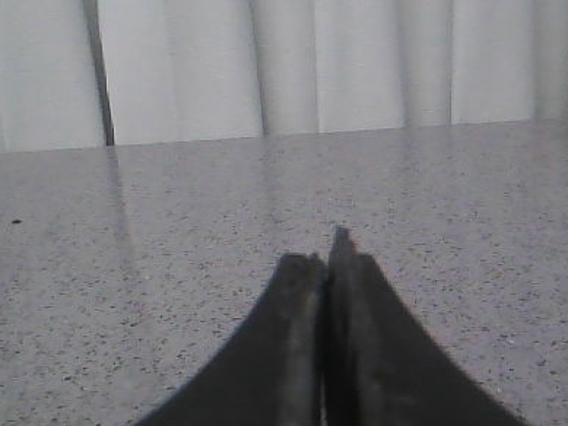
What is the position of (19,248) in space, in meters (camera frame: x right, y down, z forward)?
(-0.174, 0.023, 0.494)

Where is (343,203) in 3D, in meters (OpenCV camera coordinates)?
(0.043, -0.007, 0.518)

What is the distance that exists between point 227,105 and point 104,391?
43.2 cm

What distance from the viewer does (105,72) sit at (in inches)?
27.95

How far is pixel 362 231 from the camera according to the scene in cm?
46.4

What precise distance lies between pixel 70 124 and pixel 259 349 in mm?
685

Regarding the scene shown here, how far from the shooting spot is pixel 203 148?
0.70 m

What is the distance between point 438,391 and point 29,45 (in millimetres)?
699

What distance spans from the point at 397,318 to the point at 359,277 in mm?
13

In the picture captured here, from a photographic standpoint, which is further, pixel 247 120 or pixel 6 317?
pixel 247 120

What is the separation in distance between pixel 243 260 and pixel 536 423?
0.688ft

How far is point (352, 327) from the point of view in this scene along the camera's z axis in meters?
0.09

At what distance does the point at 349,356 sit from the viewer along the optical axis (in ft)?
0.30

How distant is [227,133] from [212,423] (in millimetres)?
662

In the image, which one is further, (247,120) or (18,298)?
(247,120)

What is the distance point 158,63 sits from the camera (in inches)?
27.62

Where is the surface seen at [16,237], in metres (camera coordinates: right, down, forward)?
(-0.184, 0.016, 0.516)

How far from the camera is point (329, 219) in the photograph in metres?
0.49

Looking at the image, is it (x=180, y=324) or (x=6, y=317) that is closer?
(x=180, y=324)

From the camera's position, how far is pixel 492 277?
1.256 feet

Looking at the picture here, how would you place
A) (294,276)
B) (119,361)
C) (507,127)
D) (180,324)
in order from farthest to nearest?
(507,127)
(180,324)
(119,361)
(294,276)

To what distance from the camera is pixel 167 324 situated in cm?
37.2

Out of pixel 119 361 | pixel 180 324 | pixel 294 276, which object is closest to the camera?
pixel 294 276
